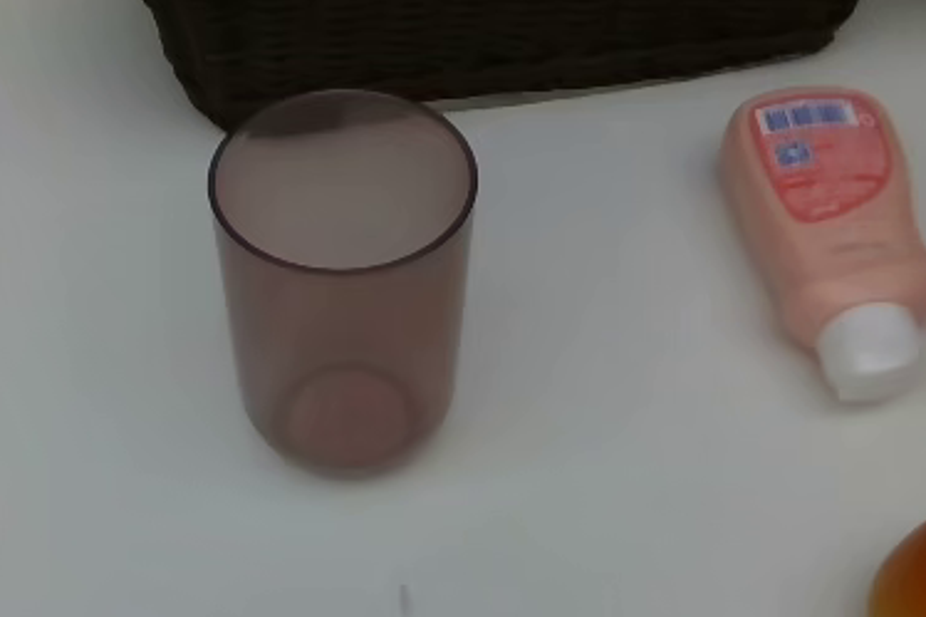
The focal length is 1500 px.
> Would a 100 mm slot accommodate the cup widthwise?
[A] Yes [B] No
[A] Yes
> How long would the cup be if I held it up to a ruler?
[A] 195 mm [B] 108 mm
[B] 108 mm
